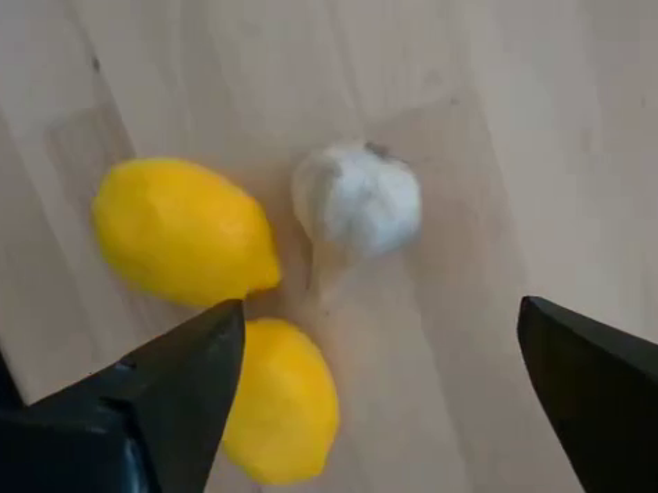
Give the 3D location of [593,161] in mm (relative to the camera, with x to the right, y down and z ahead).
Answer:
(107, -35, 180)

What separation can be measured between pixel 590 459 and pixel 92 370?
0.200m

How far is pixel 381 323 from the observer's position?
7.72 inches

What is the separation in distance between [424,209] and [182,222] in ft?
0.314

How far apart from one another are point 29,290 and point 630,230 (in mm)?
260

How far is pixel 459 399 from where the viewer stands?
0.201 meters

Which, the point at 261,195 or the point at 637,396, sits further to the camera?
the point at 261,195

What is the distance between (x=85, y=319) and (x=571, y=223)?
214mm

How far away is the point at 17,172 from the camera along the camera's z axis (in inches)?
7.51

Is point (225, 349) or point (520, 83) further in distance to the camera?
point (520, 83)

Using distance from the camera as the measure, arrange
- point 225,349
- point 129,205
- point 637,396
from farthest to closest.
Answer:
point 129,205 → point 225,349 → point 637,396

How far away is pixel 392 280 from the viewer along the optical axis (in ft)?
0.632

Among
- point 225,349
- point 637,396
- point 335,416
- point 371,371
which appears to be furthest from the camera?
point 371,371

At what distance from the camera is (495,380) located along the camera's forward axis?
0.199m

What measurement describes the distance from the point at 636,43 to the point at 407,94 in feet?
0.296

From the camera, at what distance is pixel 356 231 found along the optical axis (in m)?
0.153

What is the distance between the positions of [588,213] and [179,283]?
163 mm

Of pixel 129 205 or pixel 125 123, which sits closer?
pixel 129 205

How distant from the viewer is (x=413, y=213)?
156 mm

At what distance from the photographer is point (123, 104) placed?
0.184 metres

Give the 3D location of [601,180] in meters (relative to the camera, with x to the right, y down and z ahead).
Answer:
(0.111, -0.027, 0.182)

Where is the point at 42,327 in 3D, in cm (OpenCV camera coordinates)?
(-12.9, 3.6, 20.3)

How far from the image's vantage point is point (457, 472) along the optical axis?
20.8 centimetres
